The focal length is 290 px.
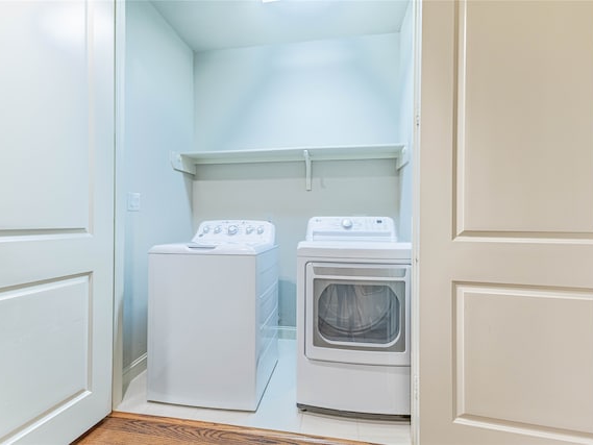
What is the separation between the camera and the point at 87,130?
127cm

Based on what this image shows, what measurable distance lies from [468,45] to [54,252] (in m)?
1.79

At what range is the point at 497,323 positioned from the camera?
1.09m

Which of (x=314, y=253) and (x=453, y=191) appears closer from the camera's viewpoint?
(x=453, y=191)

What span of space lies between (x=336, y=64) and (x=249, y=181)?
3.98ft

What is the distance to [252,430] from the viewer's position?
4.42ft

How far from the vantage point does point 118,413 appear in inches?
57.2

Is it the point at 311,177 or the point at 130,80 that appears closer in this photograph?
the point at 130,80

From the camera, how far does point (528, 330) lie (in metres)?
1.07

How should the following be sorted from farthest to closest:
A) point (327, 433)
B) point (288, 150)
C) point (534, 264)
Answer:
point (288, 150), point (327, 433), point (534, 264)

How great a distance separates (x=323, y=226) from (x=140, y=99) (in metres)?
1.51

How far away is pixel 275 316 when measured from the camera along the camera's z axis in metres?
2.04

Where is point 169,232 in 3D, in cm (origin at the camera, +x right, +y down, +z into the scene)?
(-98, 8, 220)

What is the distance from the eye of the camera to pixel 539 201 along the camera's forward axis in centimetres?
105

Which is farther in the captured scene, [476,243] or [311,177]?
[311,177]

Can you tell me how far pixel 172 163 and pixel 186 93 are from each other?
26.5 inches

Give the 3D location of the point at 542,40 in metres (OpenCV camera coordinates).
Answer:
(0.87, -0.64, 1.05)

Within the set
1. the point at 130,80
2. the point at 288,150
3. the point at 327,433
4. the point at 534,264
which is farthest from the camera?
the point at 288,150

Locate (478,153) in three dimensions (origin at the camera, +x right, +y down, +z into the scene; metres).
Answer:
(0.67, -0.25, 1.10)

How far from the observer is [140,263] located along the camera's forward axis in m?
1.87

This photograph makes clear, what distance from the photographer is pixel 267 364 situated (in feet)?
5.72

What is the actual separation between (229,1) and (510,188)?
2079mm

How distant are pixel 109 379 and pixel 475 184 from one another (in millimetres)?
1881
